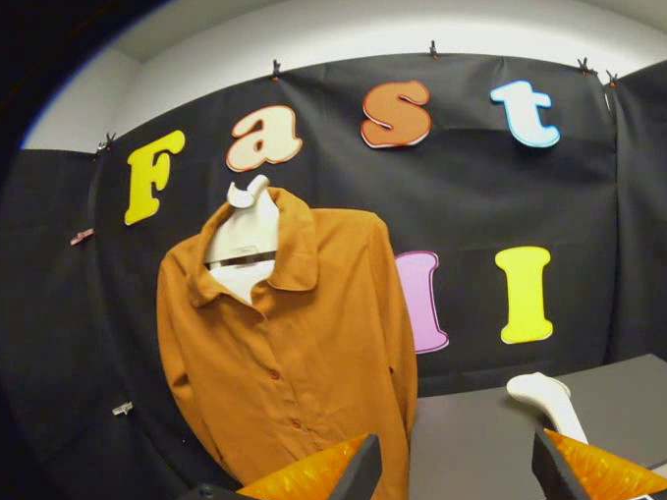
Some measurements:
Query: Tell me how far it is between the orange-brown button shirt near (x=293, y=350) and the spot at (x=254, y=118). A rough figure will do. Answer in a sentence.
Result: I get 33in.
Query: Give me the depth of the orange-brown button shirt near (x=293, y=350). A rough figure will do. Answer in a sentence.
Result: It's about 17in away.
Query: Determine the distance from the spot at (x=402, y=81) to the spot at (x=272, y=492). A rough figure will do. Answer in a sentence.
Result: It comes to 41in.
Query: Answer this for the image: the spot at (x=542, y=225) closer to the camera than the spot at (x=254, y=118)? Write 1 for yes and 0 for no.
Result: 1
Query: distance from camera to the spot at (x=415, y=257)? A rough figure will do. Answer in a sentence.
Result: It's roughly 33in from the lens.
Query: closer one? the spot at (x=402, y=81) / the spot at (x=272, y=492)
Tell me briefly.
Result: Going with the spot at (x=272, y=492).
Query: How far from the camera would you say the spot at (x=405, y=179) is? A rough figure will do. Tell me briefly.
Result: Depth: 33in.
